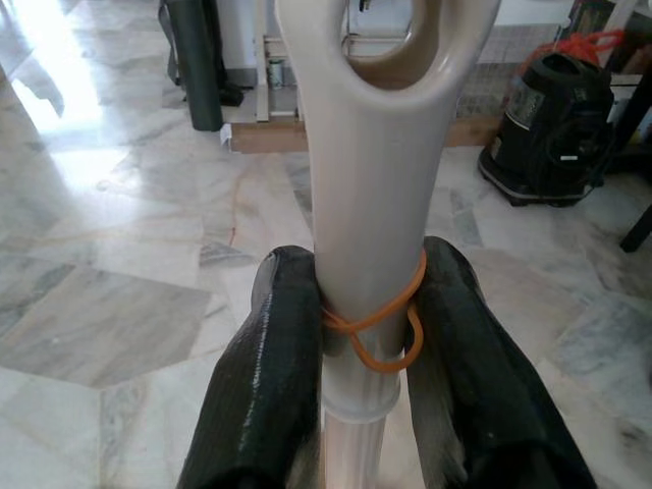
- Report the point-to-point distance between the surface at 65,258 and the surface at 528,102. I need it in inches. Answer in a sentence.
- The straight-line distance between the surface at 65,258 and the surface at 528,102 is 53.3 inches.
- The surface at 342,460 is less than 9 inches from camera, true?
- yes
- Determine whether the surface at 207,192 or the surface at 65,258 is closer to the camera. Answer in a sentence.
- When the surface at 207,192 and the surface at 65,258 are compared by distance to the camera, the closer is the surface at 65,258.
- Tell me the distance from the viewpoint to the surface at 409,187. I need it in inches. Answer in a sentence.
- The surface at 409,187 appears at a camera distance of 2.5 inches.
- Camera distance of the surface at 528,102 (inches)? Answer in a sentence.
- In camera coordinates, the surface at 528,102 has a depth of 47.3 inches.
